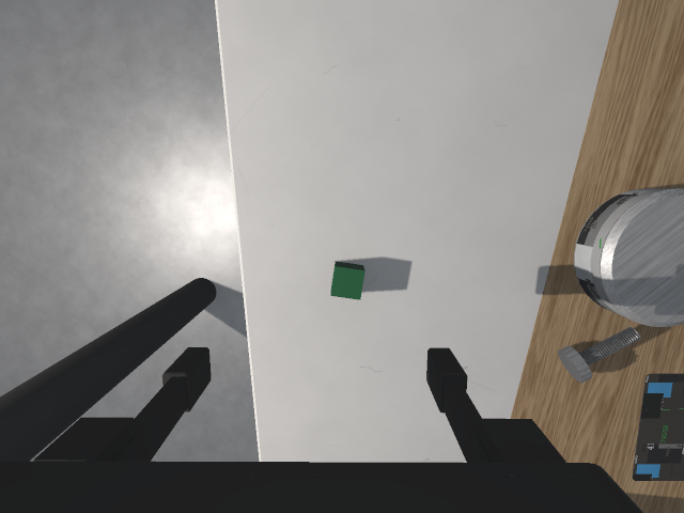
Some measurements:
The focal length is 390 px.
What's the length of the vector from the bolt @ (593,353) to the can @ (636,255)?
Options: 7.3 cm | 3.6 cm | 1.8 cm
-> 7.3 cm
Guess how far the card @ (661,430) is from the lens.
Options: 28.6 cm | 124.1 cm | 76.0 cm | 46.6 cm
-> 28.6 cm
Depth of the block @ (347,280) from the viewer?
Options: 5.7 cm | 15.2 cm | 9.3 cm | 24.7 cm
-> 24.7 cm
